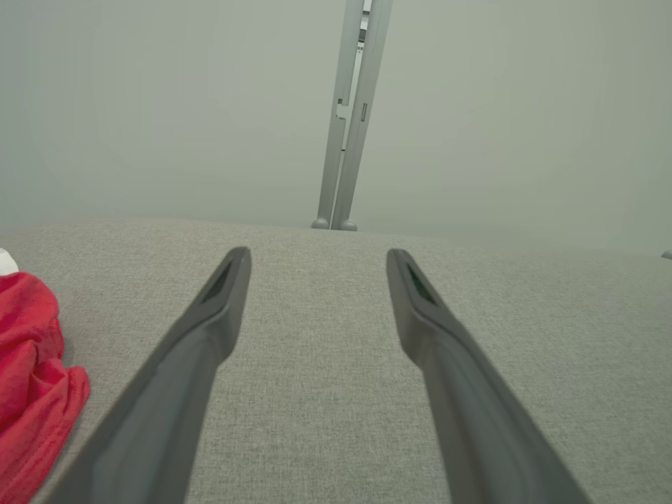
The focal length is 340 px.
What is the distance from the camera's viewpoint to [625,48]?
70.1cm

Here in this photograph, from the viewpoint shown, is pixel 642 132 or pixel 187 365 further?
pixel 642 132

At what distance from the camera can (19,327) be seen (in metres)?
0.180

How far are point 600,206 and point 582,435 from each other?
2.773 ft

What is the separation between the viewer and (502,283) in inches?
15.93

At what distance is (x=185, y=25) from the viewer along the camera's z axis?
563 millimetres

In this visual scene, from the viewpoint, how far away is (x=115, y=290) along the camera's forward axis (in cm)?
29.1

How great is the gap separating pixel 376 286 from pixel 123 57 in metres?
0.614

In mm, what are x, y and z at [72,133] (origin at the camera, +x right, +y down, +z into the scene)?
(-520, -235, 617)

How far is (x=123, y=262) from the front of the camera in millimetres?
328

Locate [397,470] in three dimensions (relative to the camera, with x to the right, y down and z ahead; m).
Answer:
(0.036, 0.128, 0.207)

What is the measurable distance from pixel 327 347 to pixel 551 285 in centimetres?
30.4

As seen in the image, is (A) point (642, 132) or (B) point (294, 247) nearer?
(B) point (294, 247)

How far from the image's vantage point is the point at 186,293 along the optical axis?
11.81 inches

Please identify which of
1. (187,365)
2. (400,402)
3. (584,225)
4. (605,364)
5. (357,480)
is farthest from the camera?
(584,225)

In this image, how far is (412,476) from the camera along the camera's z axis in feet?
0.674

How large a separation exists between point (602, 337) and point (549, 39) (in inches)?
24.19

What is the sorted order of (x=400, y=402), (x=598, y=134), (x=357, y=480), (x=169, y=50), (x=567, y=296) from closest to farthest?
1. (x=357, y=480)
2. (x=400, y=402)
3. (x=567, y=296)
4. (x=169, y=50)
5. (x=598, y=134)

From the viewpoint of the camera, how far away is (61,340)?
8.84 inches

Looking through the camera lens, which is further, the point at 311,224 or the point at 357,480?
the point at 311,224

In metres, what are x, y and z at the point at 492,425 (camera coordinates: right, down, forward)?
(0.026, 0.029, 0.060)

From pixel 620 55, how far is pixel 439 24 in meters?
0.399

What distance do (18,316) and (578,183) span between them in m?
1.034
